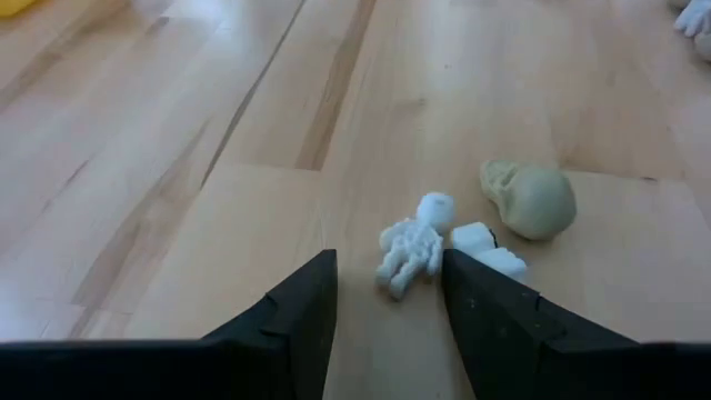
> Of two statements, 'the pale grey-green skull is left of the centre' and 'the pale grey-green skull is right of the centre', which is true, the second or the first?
the second
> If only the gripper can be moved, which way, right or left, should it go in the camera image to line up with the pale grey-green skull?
right
